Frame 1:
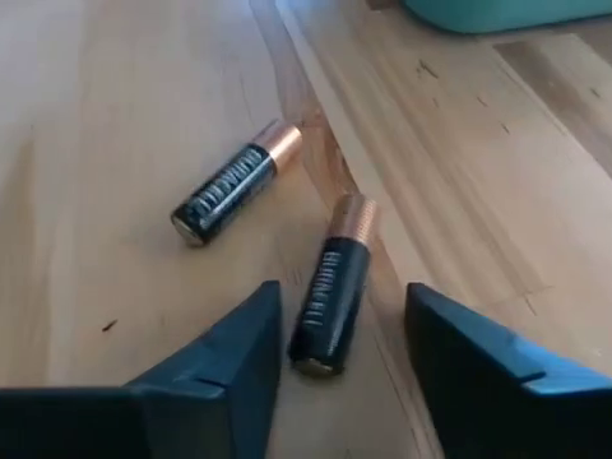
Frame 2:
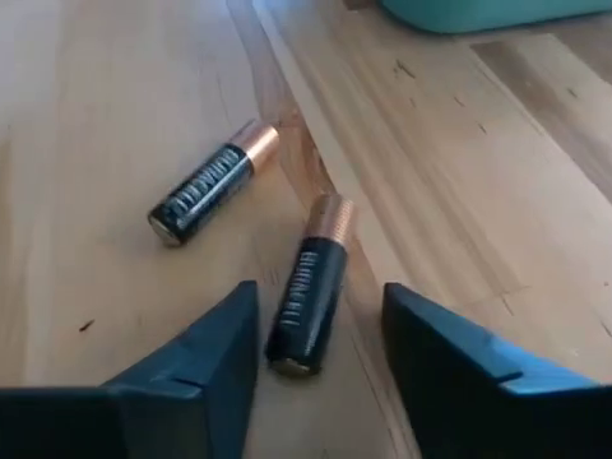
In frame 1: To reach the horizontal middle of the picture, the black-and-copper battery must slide right.
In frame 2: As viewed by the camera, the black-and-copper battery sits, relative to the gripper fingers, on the left.
